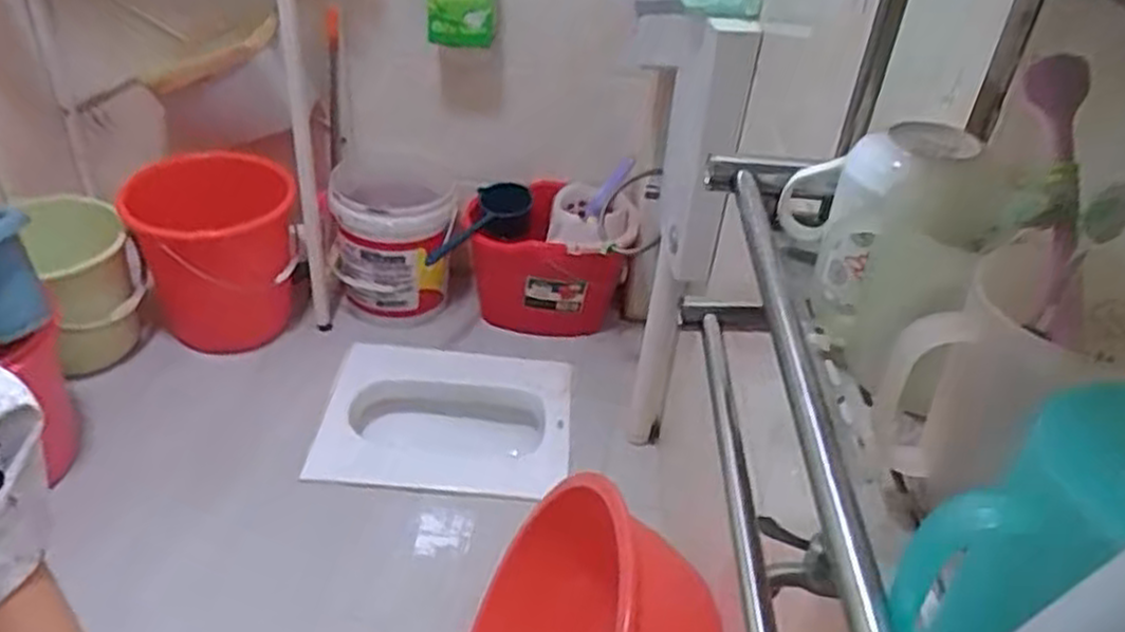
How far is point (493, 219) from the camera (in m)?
1.836
